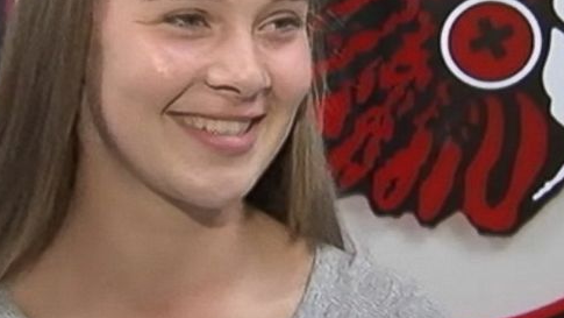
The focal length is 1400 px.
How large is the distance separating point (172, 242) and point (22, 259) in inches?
3.4

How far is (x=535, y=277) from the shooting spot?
126cm

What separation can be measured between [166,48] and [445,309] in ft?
2.01

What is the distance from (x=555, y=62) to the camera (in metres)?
1.23

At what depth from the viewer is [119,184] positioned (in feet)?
2.52

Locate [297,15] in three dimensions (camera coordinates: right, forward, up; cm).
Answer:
(1, 75, 8)

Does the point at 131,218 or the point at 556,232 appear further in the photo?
the point at 556,232

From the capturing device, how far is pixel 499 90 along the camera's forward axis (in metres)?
1.22

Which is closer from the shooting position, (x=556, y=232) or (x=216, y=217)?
(x=216, y=217)

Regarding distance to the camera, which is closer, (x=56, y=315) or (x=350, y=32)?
(x=56, y=315)

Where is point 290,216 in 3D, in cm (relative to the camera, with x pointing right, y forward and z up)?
(0, 84, -3)

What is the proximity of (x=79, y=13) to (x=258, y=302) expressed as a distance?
0.65ft

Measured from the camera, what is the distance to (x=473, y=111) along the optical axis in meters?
1.23

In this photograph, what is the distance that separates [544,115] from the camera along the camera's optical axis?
123cm

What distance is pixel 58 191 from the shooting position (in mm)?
782

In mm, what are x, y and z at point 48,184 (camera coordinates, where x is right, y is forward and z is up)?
(-129, 772, -14)

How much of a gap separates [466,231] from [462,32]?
0.18 metres

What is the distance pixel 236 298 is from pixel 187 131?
127 millimetres

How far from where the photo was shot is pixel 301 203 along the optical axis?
32.8 inches

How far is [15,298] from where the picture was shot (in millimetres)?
787
